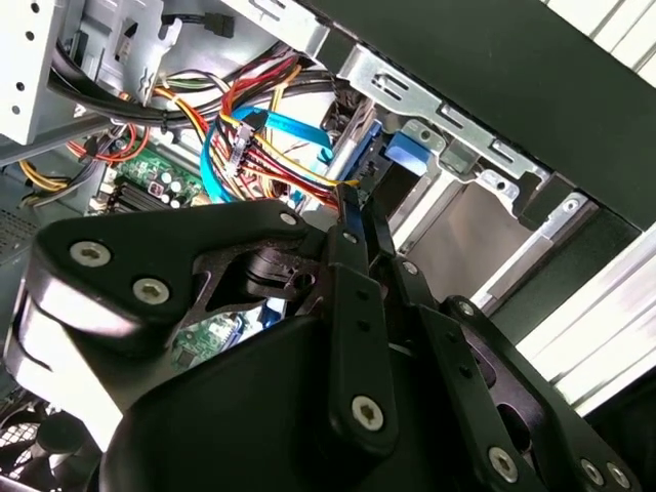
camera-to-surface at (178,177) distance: 0.33 meters
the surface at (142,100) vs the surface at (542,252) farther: the surface at (142,100)
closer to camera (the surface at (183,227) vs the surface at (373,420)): the surface at (373,420)
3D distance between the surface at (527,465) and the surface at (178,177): 0.31 meters
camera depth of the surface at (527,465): 0.07 meters
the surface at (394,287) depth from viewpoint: 0.12 meters
